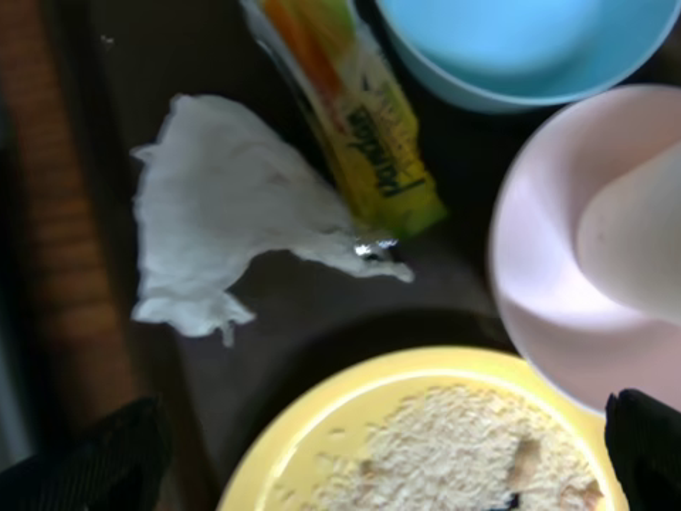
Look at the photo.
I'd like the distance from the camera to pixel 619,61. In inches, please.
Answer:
6.5
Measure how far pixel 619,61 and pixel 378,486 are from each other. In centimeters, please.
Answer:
19.5
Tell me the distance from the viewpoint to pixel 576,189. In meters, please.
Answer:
0.188
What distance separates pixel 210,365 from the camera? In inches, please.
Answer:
7.9
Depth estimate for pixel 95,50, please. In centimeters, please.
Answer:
20.8
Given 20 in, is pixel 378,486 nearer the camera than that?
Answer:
yes
